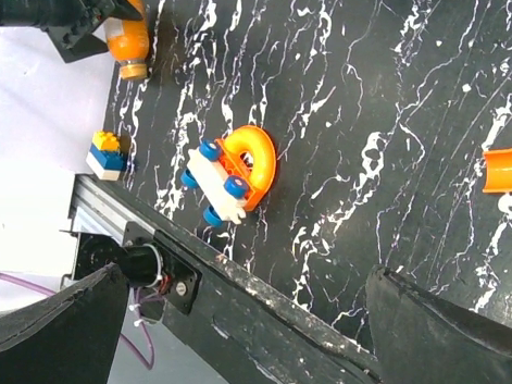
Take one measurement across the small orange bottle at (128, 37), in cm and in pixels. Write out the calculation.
True span ≈ 6.3 cm
Opposite edges: (106, 41), (148, 35)
Apparent span = √((148 - 106)² + (41 - 35)²) = 42 px
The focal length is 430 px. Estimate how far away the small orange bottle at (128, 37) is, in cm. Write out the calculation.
Depth = focal length × true span / apparent span = 430 × 6.3 / 42 = 64.5 cm
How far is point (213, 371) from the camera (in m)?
0.57
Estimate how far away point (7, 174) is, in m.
0.76
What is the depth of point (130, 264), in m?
0.60
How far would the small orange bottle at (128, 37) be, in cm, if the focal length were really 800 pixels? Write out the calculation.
Depth = focal length × true span / apparent span = 800 × 6.3 / 42 = 120.0 cm
